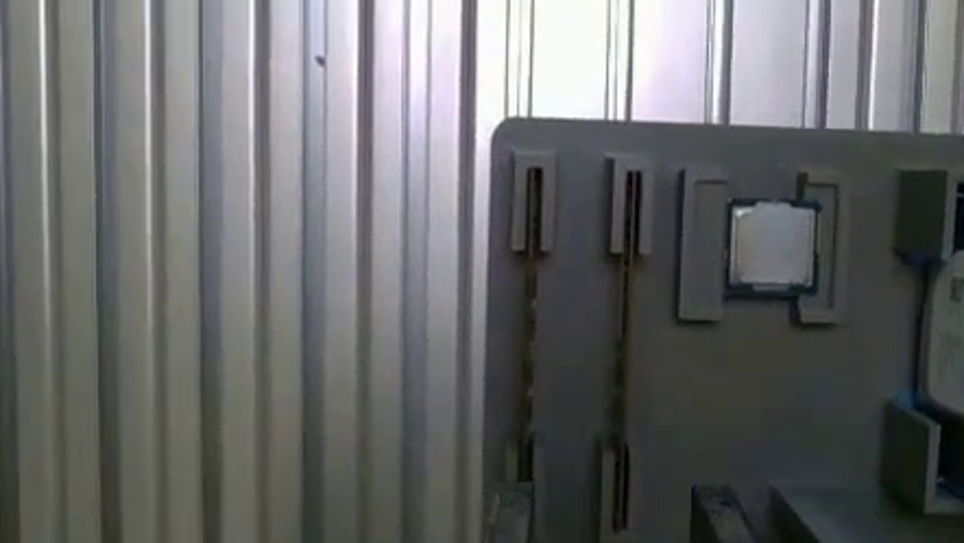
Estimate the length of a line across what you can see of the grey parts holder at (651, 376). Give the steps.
Physical span ≈ 16.9 cm
Edge pixels: (486, 368), (911, 382)
Apparent span = √((911 - 486)² + (382 - 368)²) = 425 px
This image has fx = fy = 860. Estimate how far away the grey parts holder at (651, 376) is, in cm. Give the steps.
Depth = focal length · physical span / apparent span = 860 · 16.9 / 425 = 34.2 cm
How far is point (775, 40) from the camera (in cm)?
33.8
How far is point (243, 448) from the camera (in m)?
0.34
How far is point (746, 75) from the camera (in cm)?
33.9
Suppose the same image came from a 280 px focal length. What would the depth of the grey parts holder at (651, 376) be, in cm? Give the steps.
Depth = focal length · physical span / apparent span = 280 · 16.9 / 425 = 11.1 cm
